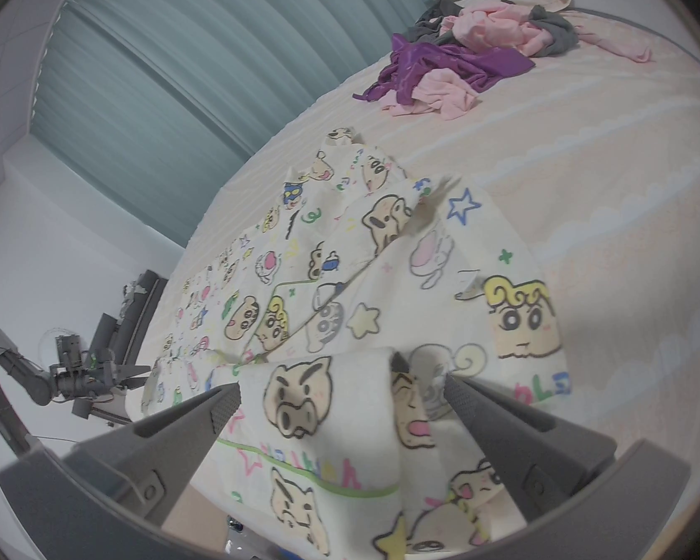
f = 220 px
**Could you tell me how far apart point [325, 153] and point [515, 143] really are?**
About 20 cm apart.

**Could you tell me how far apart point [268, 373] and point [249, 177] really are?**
About 81 cm apart.

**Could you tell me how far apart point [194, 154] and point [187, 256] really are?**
About 116 cm apart.

